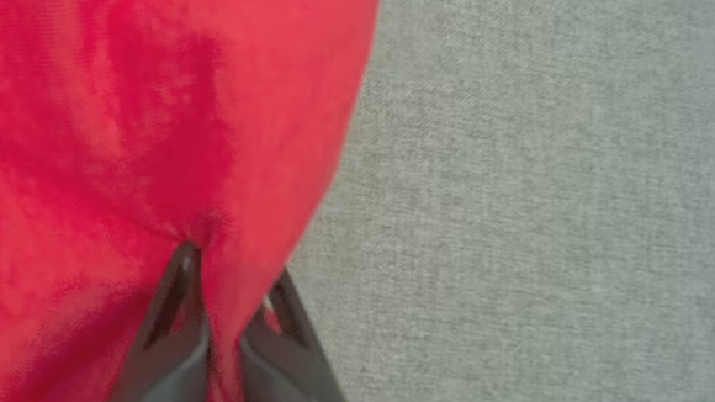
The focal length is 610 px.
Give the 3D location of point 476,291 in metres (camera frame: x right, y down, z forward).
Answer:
(0.029, 0.023, 0.168)

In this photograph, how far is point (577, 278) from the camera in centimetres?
18.1

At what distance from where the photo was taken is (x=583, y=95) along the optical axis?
0.20 metres

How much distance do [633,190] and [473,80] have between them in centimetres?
5.5

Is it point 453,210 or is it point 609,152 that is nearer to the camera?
point 453,210

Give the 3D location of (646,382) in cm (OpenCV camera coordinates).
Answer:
(7.5, 4.8, 18.3)

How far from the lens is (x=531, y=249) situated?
0.18 m

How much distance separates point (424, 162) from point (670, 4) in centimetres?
10.7

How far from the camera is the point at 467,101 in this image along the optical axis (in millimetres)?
180

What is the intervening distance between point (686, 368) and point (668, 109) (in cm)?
7.5

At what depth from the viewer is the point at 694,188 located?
0.672 ft

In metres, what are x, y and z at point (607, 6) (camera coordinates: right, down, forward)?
(0.074, -0.059, 0.209)

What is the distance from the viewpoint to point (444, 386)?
15.9 cm

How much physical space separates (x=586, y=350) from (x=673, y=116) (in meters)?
0.08

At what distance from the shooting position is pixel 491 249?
17.2cm

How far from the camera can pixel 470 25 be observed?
0.19m

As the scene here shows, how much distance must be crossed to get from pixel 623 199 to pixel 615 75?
0.04m

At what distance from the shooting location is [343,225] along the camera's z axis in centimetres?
15.7

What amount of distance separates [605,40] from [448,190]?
2.98 inches
